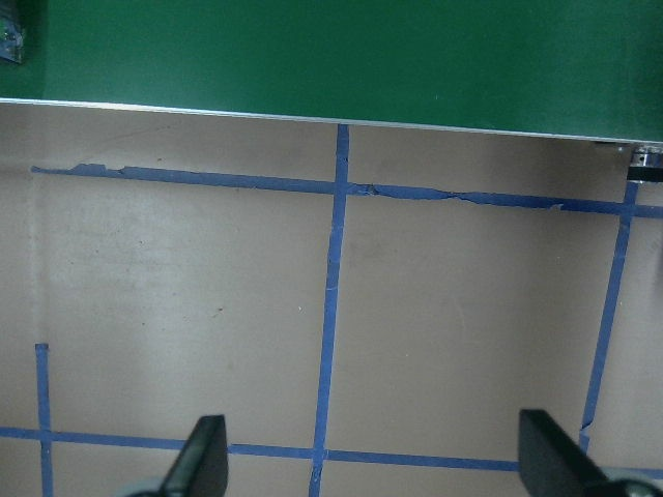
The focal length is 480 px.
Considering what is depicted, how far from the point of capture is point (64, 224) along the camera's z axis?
15.67 inches

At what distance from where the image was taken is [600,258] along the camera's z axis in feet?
1.330

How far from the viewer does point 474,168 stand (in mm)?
391

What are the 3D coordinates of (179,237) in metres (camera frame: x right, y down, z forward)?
(-0.128, -0.009, 0.400)

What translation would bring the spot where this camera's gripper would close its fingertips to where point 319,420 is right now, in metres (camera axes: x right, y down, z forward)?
(-0.024, 0.097, 0.271)

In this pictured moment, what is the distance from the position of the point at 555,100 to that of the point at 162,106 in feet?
0.830

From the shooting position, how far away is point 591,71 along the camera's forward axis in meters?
0.309

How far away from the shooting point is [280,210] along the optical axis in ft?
1.302

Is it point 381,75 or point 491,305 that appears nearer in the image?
point 381,75

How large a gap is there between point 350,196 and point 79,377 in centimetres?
28.6

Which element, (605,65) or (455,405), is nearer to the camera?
(605,65)

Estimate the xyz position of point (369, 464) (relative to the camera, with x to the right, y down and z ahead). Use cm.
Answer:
(3.3, 19.7, 43.9)

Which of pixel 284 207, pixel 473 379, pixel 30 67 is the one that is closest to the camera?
pixel 30 67

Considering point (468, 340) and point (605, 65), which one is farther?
point (468, 340)

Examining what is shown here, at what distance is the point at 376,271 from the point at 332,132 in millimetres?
121

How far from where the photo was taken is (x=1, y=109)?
14.99 inches

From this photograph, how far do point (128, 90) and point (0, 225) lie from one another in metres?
0.190

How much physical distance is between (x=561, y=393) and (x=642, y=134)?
234mm

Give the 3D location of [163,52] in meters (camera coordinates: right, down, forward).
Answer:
(-0.108, -0.125, 0.305)

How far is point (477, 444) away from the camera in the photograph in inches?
17.17

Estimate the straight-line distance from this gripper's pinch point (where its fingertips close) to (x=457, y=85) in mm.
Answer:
230

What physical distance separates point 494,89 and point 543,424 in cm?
23.7

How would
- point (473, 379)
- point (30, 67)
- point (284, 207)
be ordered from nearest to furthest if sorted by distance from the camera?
point (30, 67) < point (284, 207) < point (473, 379)

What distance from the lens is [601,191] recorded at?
0.395 metres

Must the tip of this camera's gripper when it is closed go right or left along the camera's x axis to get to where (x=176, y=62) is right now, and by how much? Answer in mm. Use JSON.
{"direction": "left", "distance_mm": 112}

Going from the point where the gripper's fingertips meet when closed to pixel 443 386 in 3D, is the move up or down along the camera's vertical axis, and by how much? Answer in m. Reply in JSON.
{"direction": "down", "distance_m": 0.065}

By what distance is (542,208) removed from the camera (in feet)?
1.303
